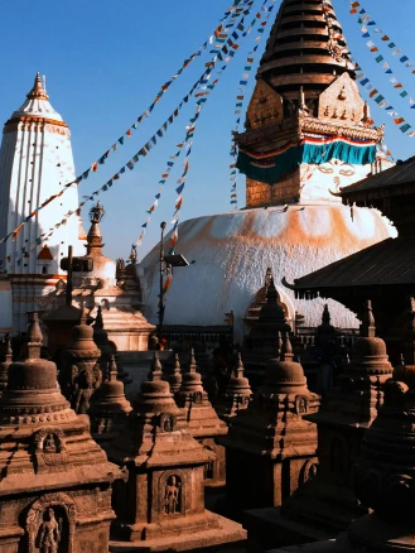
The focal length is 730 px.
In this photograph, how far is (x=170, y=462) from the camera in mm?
7421

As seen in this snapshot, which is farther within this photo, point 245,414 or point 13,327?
point 13,327

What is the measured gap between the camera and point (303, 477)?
8.30 metres

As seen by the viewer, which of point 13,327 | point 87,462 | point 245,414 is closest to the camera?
point 87,462

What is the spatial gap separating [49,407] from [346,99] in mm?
26382

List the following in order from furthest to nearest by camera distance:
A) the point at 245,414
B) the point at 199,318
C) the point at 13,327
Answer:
the point at 13,327, the point at 199,318, the point at 245,414

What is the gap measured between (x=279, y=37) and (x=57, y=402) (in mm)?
28338

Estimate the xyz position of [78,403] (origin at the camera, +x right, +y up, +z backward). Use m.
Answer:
(-2.07, -2.02, -12.13)

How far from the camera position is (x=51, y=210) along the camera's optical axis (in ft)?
110

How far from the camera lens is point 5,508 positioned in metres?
4.87

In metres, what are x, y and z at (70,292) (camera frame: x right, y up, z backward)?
(-3.45, -0.38, -18.70)

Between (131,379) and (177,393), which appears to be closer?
(177,393)

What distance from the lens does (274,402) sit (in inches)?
334

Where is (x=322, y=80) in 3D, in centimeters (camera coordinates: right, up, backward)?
(476, 813, -2975)

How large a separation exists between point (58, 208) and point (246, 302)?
13.3 m

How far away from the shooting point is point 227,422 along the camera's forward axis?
1017cm

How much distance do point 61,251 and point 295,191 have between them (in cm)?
1128

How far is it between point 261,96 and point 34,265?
12.3m

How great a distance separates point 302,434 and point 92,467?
3.64 meters

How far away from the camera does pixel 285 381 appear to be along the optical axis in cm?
856

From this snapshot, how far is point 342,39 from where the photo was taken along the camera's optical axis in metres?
31.2

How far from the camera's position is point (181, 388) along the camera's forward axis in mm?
10518
